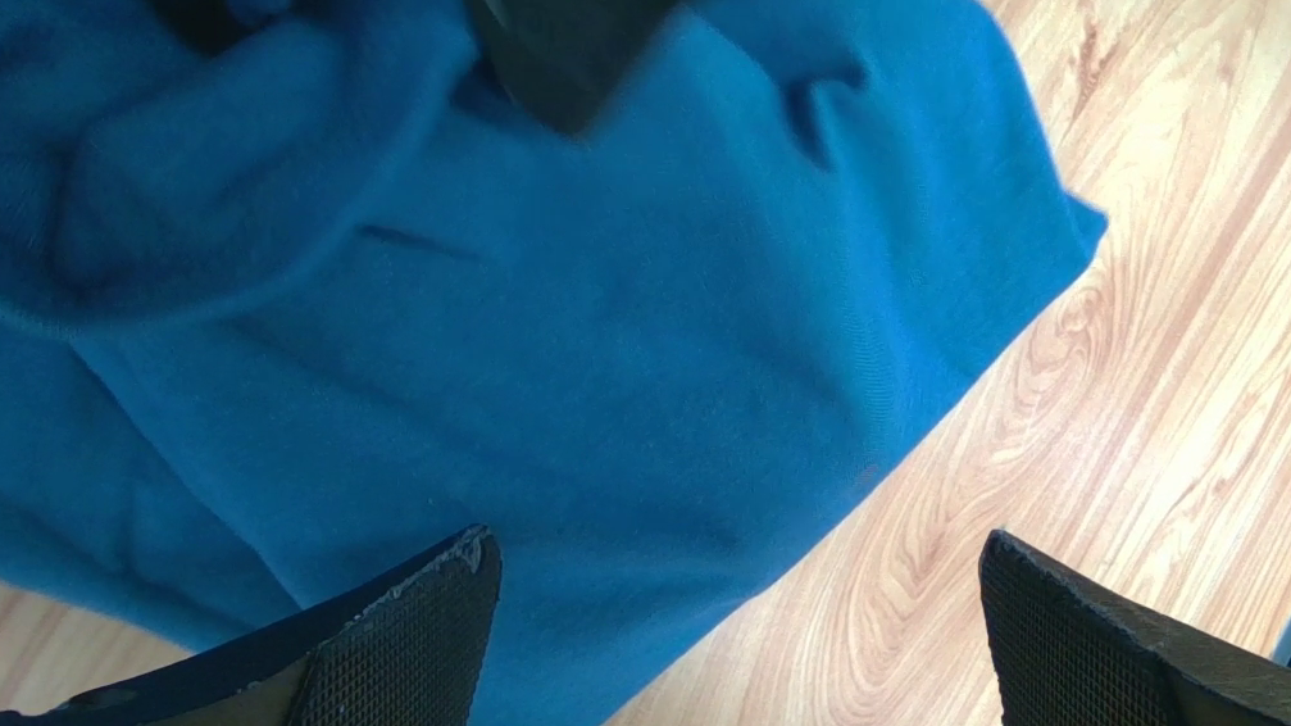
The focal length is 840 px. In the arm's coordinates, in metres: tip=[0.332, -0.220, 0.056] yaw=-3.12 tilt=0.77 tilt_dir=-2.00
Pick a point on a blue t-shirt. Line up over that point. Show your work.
Blue t-shirt: pixel (327, 317)
Spot straight below the gripper: (676, 508)
Gap right in the image ~ -0.065 m
Gap up in the image ~ 0.042 m
Image right, in the arm's axes = (cos(yaw), sin(yaw)) = (cos(-3.12), sin(-3.12)) = (-1.000, -0.022)
Image up, in the arm's axes = (-sin(yaw), cos(yaw)) = (0.022, -1.000)
Move = gap right * image right + gap up * image up = -0.065 * (-1.000, -0.022) + 0.042 * (0.022, -1.000) = (0.066, -0.041) m
Target = tip + move = (0.332, -0.220) + (0.066, -0.041) = (0.398, -0.261) m
Length of the move = sqrt(0.066**2 + (-0.041)**2) = 0.078 m
Lined up already (within 0.02 m)? 0.078 >= 0.02, so no
